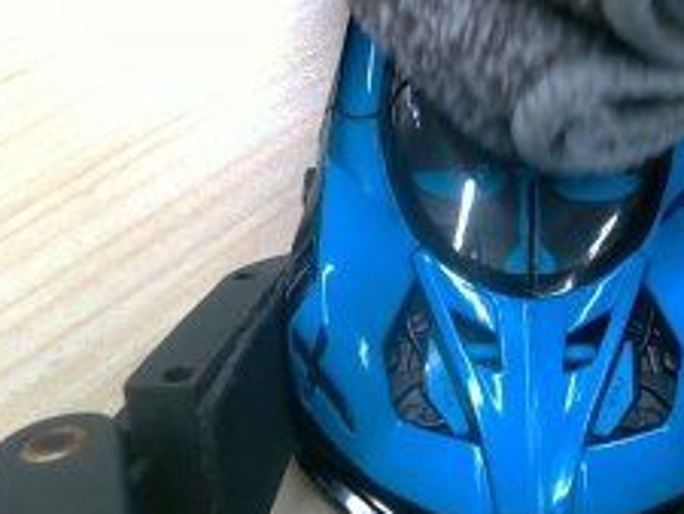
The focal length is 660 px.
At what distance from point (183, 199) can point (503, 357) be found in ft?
0.265

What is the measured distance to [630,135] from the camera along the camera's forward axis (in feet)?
0.238

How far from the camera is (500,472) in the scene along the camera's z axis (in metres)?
0.072

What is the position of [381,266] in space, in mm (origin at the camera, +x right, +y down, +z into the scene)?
(5, 1, 81)

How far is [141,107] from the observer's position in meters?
0.149

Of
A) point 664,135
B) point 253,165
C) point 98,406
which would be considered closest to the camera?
point 664,135

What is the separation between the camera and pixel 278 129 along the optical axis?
141 mm

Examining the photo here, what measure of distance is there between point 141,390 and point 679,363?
0.190 ft

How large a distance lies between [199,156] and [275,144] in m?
0.015

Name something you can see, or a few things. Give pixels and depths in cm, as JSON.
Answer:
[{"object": "blue toy car", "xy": [530, 348], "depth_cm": 7.4}]

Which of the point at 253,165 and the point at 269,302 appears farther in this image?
the point at 253,165

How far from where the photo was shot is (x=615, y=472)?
0.228ft

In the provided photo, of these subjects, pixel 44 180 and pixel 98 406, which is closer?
pixel 98 406

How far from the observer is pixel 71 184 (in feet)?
0.464

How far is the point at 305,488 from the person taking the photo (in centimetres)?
10.0

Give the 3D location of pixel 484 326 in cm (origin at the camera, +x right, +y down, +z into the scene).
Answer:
(1.7, 0.8, 7.6)

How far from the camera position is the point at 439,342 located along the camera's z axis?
7.7cm
